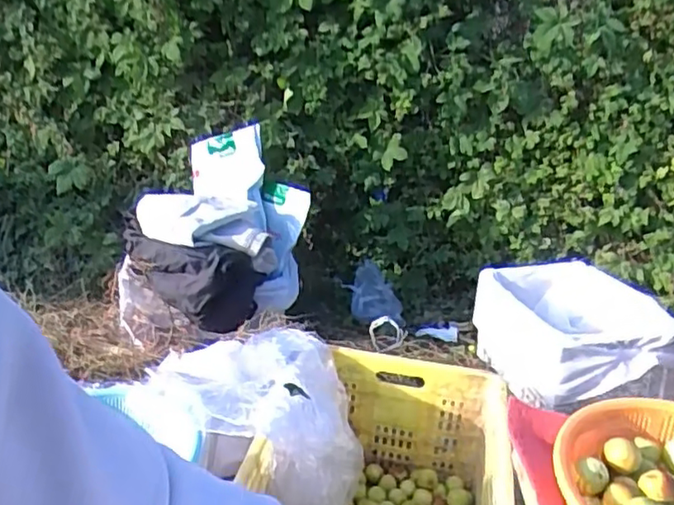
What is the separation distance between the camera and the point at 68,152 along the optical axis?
1.868m

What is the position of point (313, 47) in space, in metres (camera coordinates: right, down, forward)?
(-0.072, -0.626, 1.921)

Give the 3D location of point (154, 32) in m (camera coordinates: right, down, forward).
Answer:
(-0.497, -0.601, 1.721)

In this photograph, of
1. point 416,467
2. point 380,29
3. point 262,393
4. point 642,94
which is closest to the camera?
point 262,393

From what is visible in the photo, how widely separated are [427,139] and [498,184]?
0.290 metres

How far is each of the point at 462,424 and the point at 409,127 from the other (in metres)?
1.222

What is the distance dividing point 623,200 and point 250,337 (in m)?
1.511

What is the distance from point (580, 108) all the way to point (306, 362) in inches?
66.81

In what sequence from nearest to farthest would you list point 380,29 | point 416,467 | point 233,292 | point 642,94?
point 416,467, point 233,292, point 380,29, point 642,94

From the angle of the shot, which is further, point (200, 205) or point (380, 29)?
point (380, 29)

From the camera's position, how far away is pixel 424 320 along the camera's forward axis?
207.4 centimetres

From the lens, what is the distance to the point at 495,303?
162.3cm

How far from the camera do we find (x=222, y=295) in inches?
56.79

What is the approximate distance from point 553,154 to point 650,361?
114.3cm

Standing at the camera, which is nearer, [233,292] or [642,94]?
[233,292]

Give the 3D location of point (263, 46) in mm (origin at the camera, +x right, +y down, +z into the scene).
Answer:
(-209, -589, 1802)

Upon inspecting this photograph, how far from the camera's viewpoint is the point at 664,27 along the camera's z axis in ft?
7.565

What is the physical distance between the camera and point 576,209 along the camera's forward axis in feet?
7.175

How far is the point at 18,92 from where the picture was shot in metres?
1.864

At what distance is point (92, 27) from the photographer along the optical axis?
1.761m

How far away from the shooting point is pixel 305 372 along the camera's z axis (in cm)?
105.4

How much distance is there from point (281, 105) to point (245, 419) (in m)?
1.153

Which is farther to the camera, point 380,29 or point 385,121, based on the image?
point 385,121
